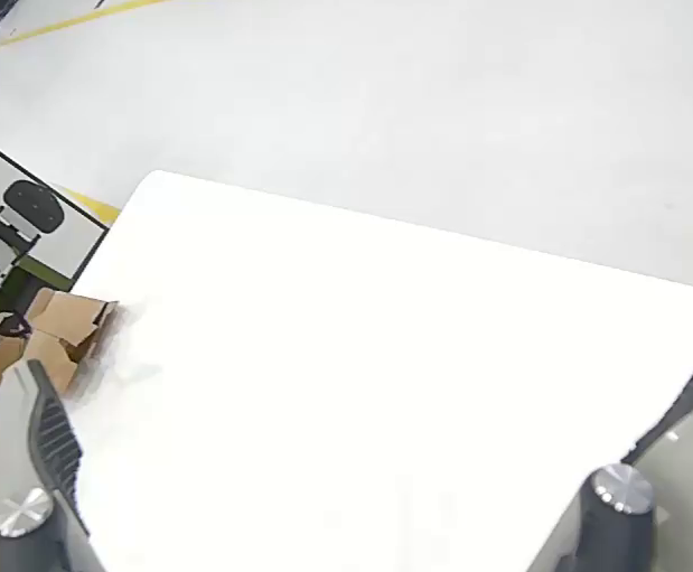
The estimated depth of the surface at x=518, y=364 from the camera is 37.7 centimetres.
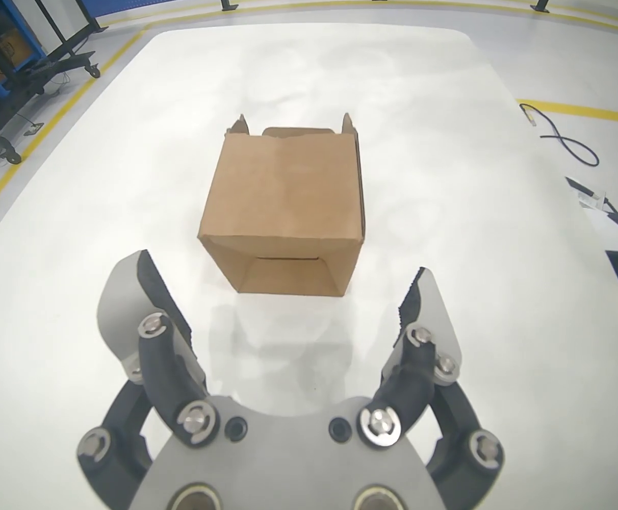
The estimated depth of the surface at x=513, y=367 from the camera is 16.3 centimetres.
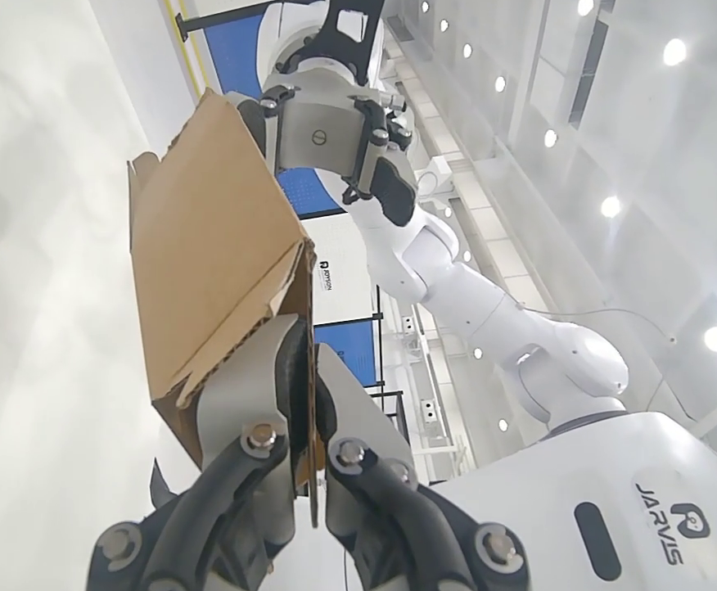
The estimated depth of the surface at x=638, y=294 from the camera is 417.7 centimetres.
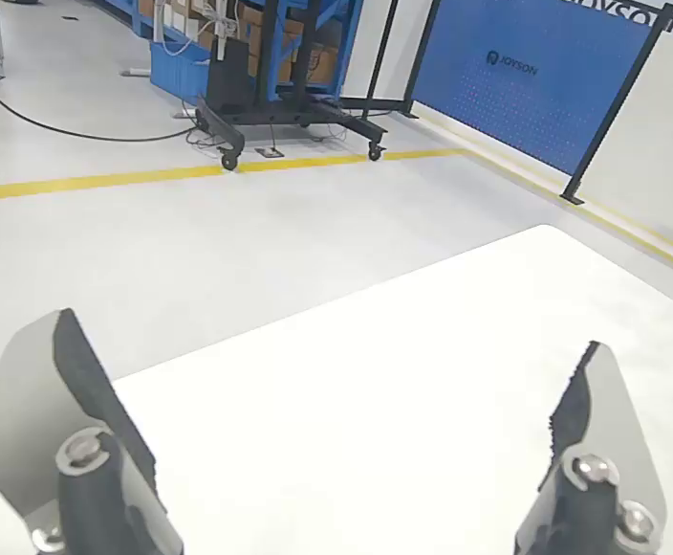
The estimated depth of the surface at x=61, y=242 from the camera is 145.3 centimetres.
